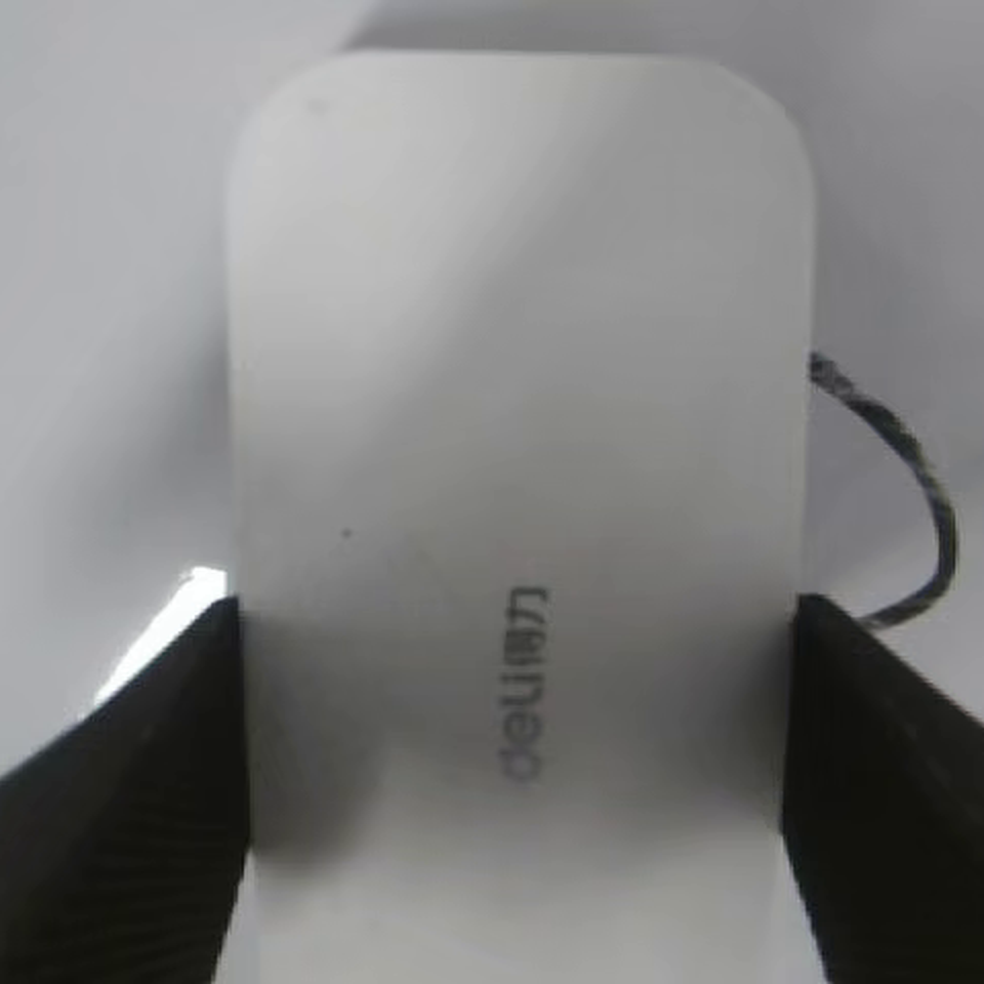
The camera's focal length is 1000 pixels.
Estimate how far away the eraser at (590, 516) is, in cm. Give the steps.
Actual span ≈ 5.9 cm
Edges: (240, 516), (802, 516)
Apparent span = 802 − 240 = 562 px
Distance = focal length × actual span / apparent span = 1000 × 5.9 / 562 = 10.5 cm
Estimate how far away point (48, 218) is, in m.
0.14
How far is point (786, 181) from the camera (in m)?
0.10
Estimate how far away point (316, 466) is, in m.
0.10
